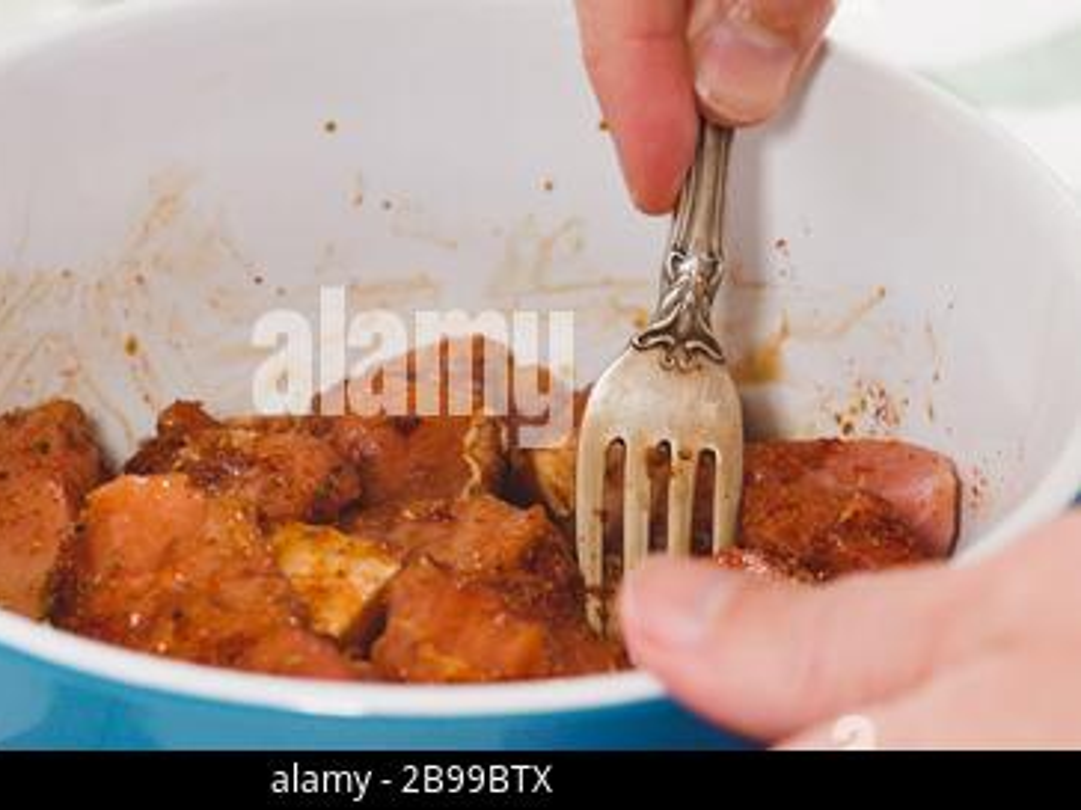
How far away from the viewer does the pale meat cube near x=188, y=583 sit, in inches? It's 17 inches away.
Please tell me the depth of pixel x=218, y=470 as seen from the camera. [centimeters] Depth: 48 centimeters.
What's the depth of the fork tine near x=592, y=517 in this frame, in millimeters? The fork tine near x=592, y=517 sits about 477 millimeters away.
